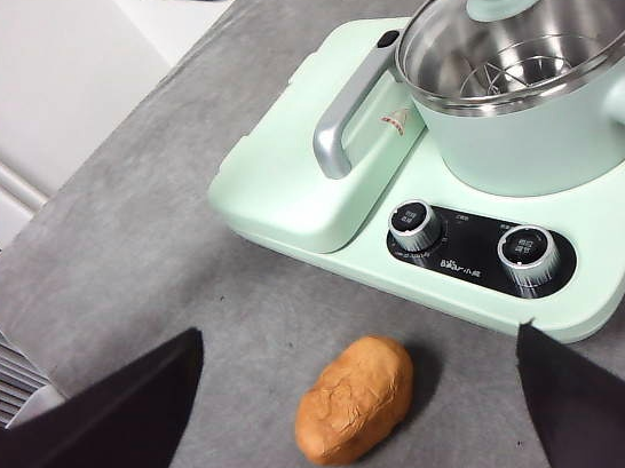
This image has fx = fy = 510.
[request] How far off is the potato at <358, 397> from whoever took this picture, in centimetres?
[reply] 33.2 centimetres
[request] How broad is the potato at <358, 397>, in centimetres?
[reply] 5.9 centimetres
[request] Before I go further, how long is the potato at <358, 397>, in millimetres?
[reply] 92 millimetres
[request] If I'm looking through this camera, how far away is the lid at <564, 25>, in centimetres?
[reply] 32.5 centimetres
